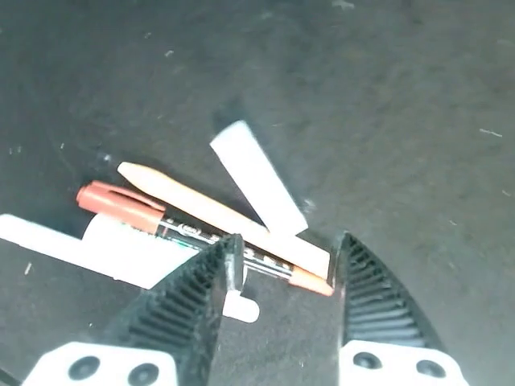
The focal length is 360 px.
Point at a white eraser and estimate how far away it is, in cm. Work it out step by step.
Location: (236, 148)
Endpoints: (224, 129), (294, 234)
Apparent size = √((294 - 224)² + (234 - 129)²) = 126 px
Physical size ≈ 6.7 cm
Depth = focal length · physical size / apparent size = 360 · 6.7 / 126 = 19.1 cm
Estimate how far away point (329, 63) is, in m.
0.17
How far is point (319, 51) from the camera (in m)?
0.17
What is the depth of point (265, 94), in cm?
17.5
